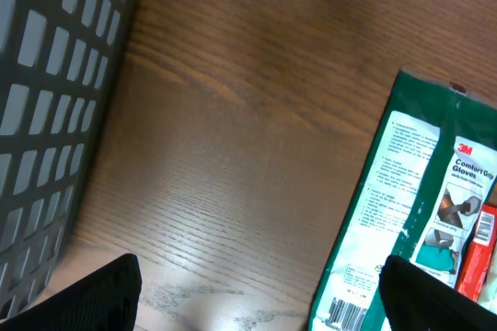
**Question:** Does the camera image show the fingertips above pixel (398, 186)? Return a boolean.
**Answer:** False.

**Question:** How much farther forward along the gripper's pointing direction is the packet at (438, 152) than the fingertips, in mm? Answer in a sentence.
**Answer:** Looking down the gripper's axis, the fingertips are behind the packet at (438, 152) by 196 millimetres.

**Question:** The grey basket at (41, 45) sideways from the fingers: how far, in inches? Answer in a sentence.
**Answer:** The side offset from the fingertips to the grey basket at (41, 45) works out to 4.3 inches to the left.

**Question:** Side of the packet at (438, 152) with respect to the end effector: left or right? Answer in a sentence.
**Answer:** The side of the gripper that the packet at (438, 152) is on is the right.

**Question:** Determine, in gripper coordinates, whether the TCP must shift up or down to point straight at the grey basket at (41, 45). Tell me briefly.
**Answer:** Move up.

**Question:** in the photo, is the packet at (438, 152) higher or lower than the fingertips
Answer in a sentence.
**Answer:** In the photo, the packet at (438, 152) appears higher than the fingertips.

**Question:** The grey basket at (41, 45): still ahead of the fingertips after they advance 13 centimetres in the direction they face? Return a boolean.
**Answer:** False

